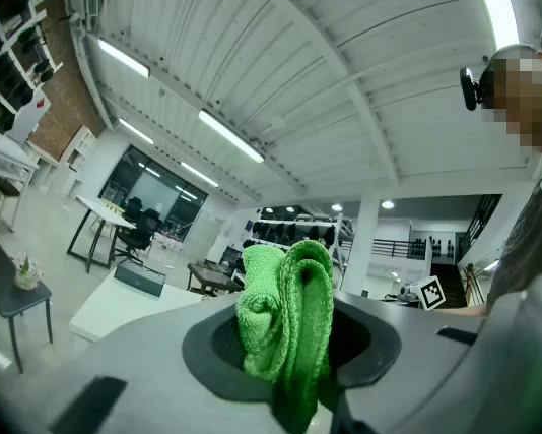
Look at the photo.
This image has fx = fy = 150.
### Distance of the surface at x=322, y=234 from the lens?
Around 204.8 centimeters.

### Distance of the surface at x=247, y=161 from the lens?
Around 329.3 centimeters.

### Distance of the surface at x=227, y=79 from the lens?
Around 157.7 centimeters.

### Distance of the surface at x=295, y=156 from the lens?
Around 251.6 centimeters.

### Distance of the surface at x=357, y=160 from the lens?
Around 198.8 centimeters.

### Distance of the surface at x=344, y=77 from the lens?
Around 96.3 centimeters.

